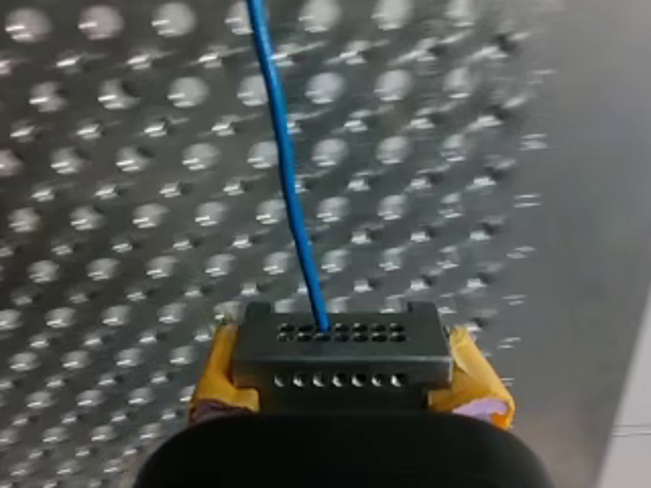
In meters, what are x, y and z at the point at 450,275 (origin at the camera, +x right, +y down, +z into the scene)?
(0.044, 0.011, 0.214)

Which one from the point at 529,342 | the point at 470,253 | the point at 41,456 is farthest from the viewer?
the point at 41,456

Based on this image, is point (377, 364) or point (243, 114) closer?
point (377, 364)

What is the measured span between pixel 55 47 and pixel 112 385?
0.420ft

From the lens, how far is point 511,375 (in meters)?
0.238

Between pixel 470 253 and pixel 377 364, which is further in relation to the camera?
pixel 470 253

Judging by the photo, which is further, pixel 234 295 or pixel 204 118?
pixel 234 295

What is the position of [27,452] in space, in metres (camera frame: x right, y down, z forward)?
(-0.126, 0.088, 0.258)

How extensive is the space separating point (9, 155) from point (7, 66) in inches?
1.09

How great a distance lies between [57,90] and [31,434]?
0.149m

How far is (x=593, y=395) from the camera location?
0.798ft

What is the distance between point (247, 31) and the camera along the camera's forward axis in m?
0.172

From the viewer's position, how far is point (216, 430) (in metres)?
0.084

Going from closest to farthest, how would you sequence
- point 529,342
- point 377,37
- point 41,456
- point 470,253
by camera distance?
1. point 377,37
2. point 470,253
3. point 529,342
4. point 41,456

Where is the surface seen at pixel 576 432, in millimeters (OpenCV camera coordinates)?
(105, 79, 254)

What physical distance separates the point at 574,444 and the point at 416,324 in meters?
0.175

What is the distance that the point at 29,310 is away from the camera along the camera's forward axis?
22.0 centimetres

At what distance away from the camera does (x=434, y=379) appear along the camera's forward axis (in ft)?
0.373

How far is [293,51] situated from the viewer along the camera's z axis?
175 mm

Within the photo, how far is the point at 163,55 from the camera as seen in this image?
0.574 feet

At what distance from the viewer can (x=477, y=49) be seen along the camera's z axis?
0.573 feet

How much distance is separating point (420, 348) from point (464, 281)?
105 mm

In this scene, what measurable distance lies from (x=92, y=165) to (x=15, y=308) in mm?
67
